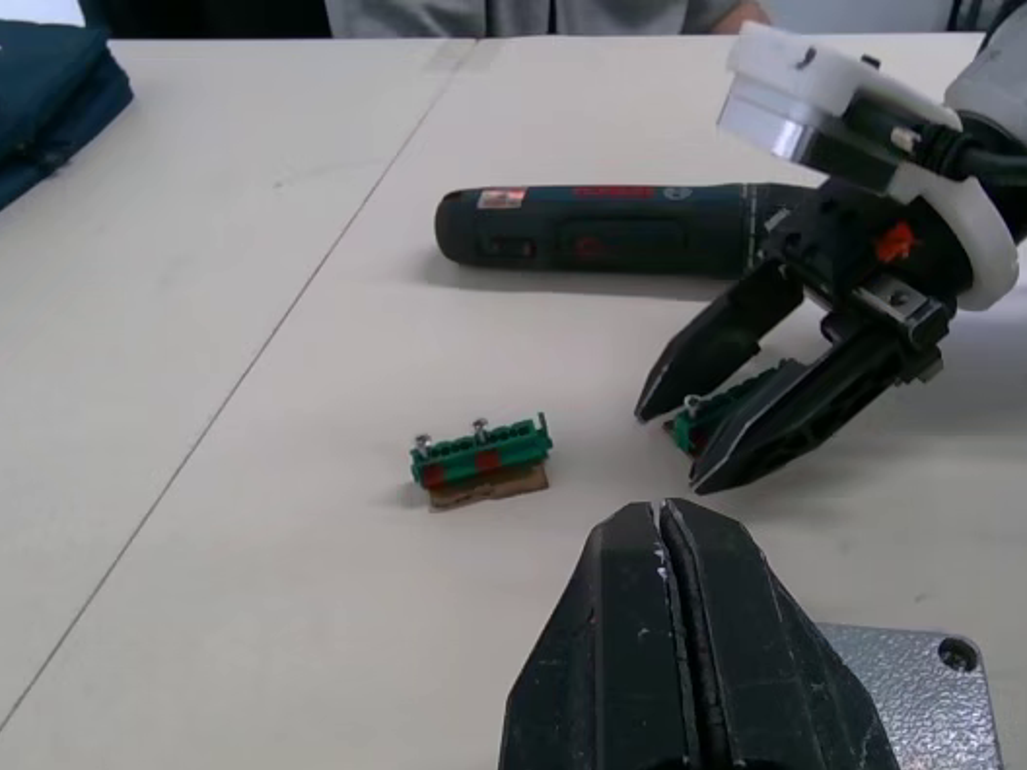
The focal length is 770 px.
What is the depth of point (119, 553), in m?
0.26
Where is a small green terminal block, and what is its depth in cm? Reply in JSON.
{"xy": [498, 461], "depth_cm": 25.5}
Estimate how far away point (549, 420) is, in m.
0.28
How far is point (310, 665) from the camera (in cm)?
21.9
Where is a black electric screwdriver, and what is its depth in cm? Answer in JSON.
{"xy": [598, 228], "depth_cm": 32.6}
